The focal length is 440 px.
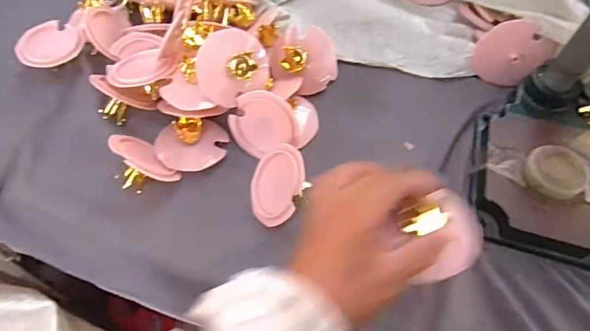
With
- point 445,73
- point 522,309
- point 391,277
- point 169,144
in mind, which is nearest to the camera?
point 391,277

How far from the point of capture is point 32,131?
452 millimetres

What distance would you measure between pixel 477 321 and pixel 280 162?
0.21 metres

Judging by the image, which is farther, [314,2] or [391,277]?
[314,2]

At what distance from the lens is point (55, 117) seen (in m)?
0.47

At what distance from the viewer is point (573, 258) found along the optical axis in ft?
1.42

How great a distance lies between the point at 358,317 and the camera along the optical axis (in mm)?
286

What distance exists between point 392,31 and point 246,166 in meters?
0.25

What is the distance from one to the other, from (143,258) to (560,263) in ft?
1.27

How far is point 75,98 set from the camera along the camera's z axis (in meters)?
0.48

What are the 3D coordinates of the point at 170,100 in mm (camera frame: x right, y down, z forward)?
(-128, -67, 438)

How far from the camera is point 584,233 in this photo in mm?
420

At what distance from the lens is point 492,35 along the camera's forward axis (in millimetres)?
507

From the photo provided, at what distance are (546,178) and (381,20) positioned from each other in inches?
9.92

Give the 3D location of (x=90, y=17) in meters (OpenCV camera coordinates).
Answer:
(-0.237, -0.171, 0.480)

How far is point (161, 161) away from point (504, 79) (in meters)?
0.38

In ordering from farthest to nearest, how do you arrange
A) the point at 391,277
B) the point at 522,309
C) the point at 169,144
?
the point at 169,144 → the point at 522,309 → the point at 391,277

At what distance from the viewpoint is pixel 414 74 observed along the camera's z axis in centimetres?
53.7

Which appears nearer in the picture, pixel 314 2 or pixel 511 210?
pixel 511 210

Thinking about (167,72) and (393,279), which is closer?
(393,279)

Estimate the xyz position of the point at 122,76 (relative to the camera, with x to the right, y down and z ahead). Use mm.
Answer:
(-181, -93, 441)

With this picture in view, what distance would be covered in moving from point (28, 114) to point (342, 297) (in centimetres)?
39.5

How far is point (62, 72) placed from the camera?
0.49 metres
